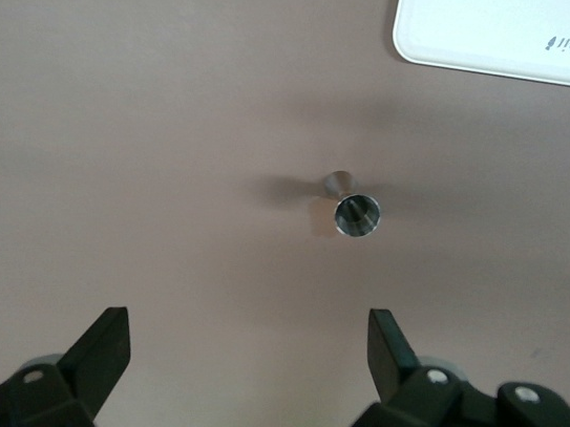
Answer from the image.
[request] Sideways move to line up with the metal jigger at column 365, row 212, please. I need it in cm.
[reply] Right by 10.6 centimeters
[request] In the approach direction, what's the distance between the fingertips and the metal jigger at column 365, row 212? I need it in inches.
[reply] 10.5 inches
